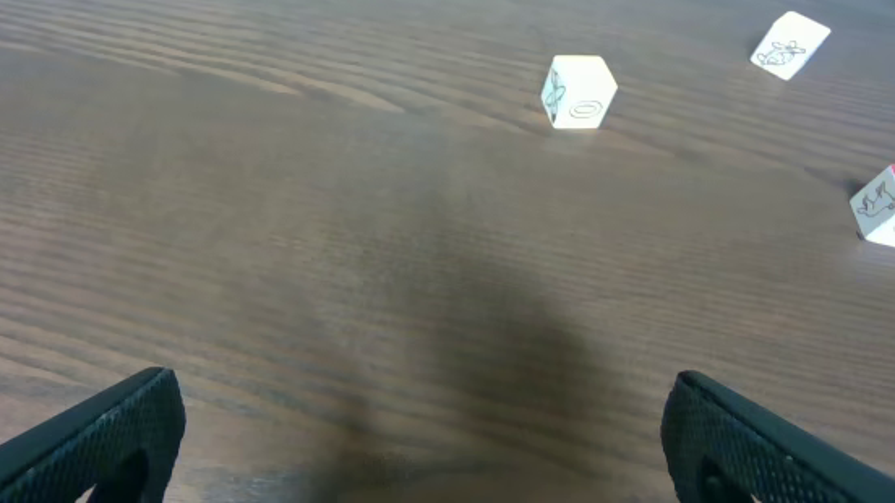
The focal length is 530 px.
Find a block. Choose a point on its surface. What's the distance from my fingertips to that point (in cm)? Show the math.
Where the fingertips would meet: pixel (414, 398), depth: about 9.5 cm
Block: pixel (579, 91), depth: about 29.3 cm
Forward = object depth - fingertip depth = 29.3 - 9.5 = 19.8 cm
Right of the fingertips: about 9.0 cm
Down from the fingertips: about -10.1 cm
Total distance = sqrt(forward^2 + right^2 + down^2) = sqrt(19.8^2 + 9.0^2 + (-10.1)^2) = 24.0 cm
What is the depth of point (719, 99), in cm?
34.4
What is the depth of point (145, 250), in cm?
23.8
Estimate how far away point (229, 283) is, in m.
0.232
